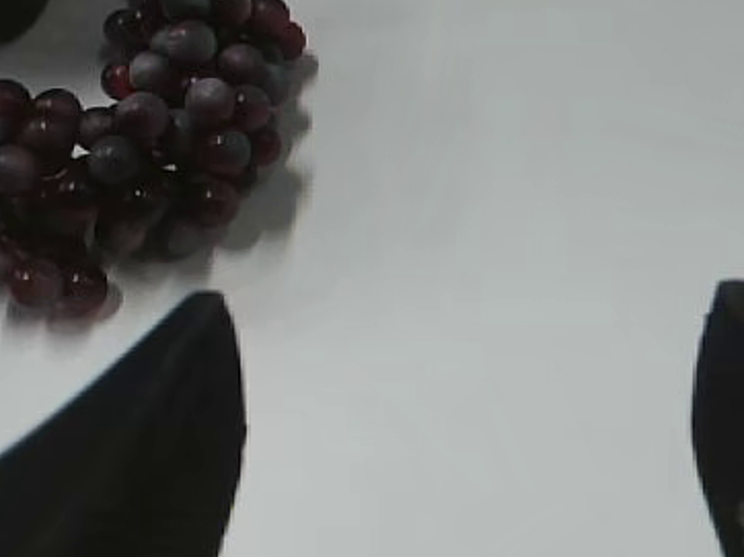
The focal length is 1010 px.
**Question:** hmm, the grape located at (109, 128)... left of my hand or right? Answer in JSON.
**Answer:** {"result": "left"}

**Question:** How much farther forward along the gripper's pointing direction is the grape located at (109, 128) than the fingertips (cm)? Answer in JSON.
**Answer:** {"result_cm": 25.7}

